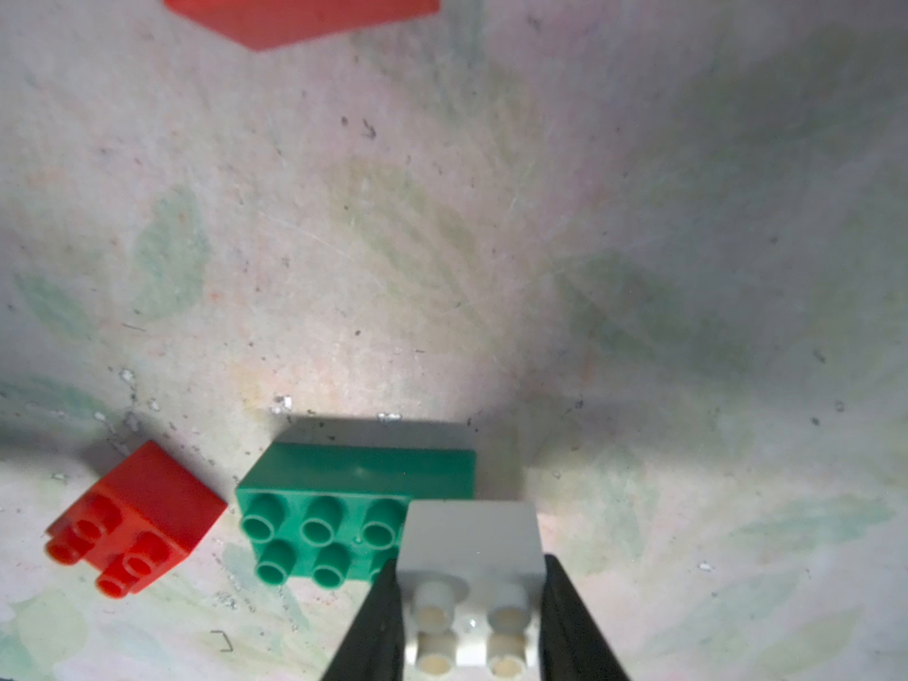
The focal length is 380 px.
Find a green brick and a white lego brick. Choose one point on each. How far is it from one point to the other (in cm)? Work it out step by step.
Green brick: pixel (322, 500), depth ≈ 9.9 cm
White lego brick: pixel (470, 563), depth ≈ 7.9 cm
Gap across the image ≈ 3.8 cm
Depth gap = 9.9 - 7.9 = 2.0 cm
Distance = sqrt(gap across the image^2 + depth gap^2) = sqrt(3.8^2 + 2.0^2) = 4.3 cm
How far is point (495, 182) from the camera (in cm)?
8.5
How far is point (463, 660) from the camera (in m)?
0.084
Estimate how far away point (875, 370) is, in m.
0.095
